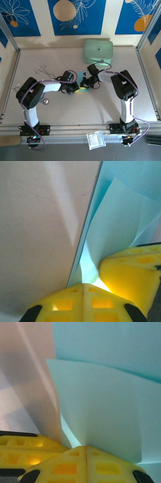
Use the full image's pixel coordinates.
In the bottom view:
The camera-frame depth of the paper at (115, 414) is 0.068 m.
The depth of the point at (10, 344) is 0.116 m.
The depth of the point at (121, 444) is 0.073 m.
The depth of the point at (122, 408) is 0.065 m.
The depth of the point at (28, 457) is 0.097 m.
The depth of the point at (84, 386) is 0.076 m.
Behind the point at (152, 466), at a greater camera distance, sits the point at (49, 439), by 0.056 m.
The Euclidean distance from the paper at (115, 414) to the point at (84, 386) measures 0.021 m.
